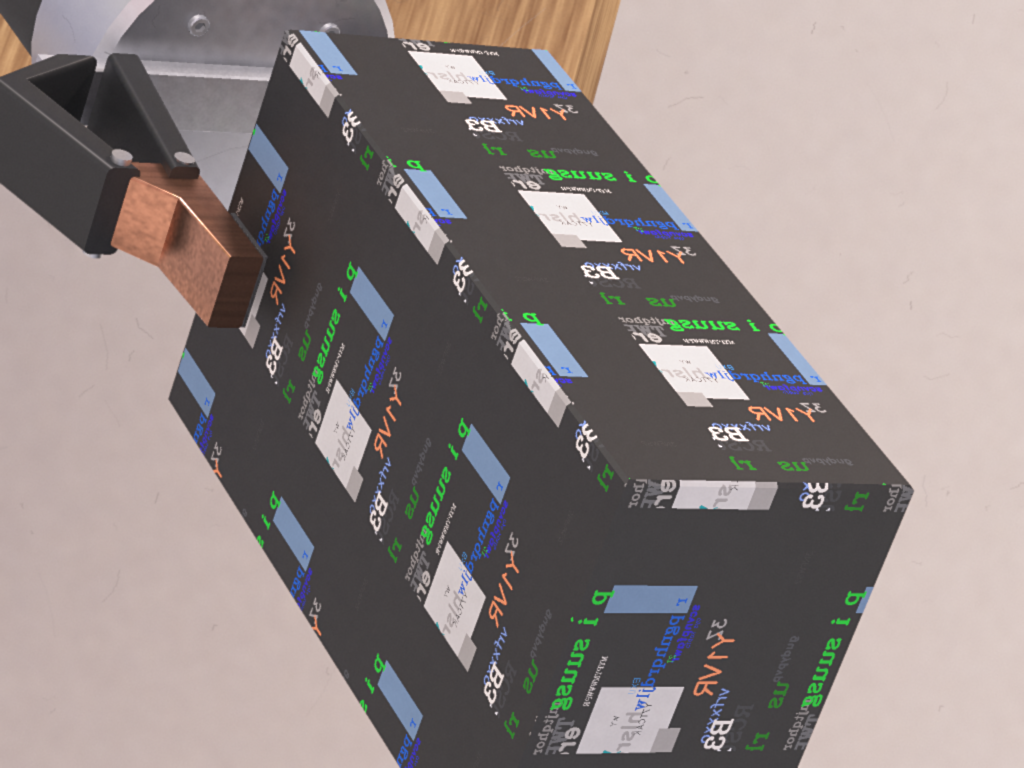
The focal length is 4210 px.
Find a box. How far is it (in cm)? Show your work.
Position in the image: (526, 427)
Edge pixels: (297, 603), (715, 253)
Apparent size = sqrt((715 - 297)**2 + (603 - 253)**2) = 545 px
True size ~ 11.4 cm
Distance from the camera = focal length * true size / apparent size = 4210 * 11.4 / 545 = 88.1 cm
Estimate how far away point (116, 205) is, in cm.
90.1
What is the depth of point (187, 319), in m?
2.14
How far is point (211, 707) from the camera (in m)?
1.99
